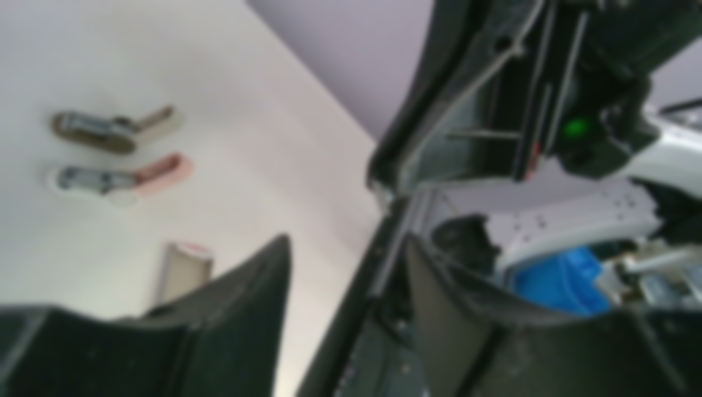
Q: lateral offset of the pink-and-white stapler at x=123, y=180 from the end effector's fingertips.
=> left by 20.4 cm
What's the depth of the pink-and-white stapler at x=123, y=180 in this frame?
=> approximately 31.8 cm
